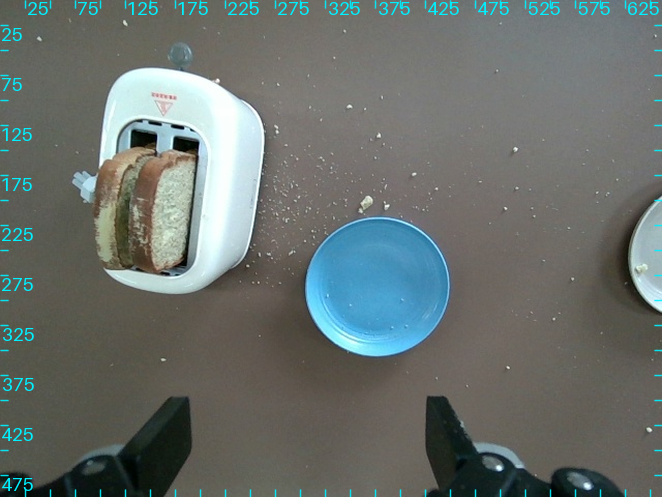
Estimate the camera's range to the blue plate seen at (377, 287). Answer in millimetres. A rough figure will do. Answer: about 566 millimetres
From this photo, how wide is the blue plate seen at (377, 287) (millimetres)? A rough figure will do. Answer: about 197 millimetres
